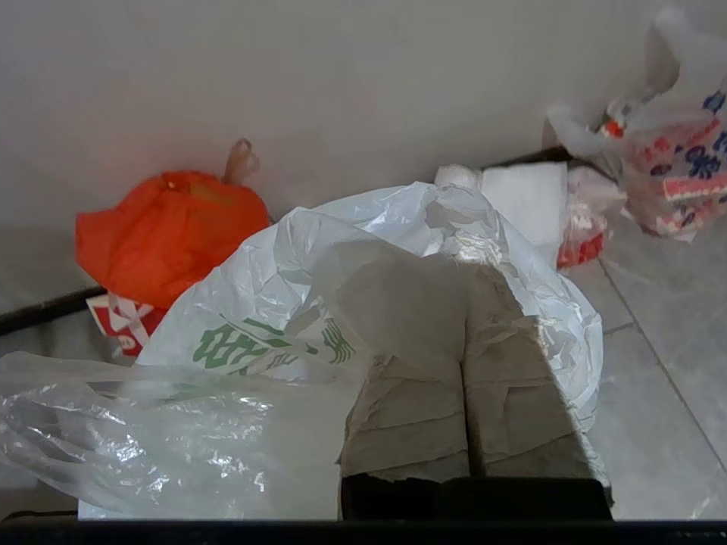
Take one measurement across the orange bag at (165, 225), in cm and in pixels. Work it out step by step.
Physical size: about 20.3 cm
Opposite edges: (98, 282), (220, 181)
Size in the image = sqrt((220 - 98)^2 + (282 - 181)^2) = 158 px
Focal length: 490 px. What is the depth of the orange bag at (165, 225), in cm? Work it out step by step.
Distance from the camera = focal length * physical size / size in the image = 490 * 20.3 / 158 = 63.0 cm
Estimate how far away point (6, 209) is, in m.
0.70
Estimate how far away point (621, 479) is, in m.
0.71
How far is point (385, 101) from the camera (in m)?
0.75
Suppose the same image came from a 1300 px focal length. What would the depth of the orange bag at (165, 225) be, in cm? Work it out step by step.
Distance from the camera = focal length * physical size / size in the image = 1300 * 20.3 / 158 = 167.0 cm
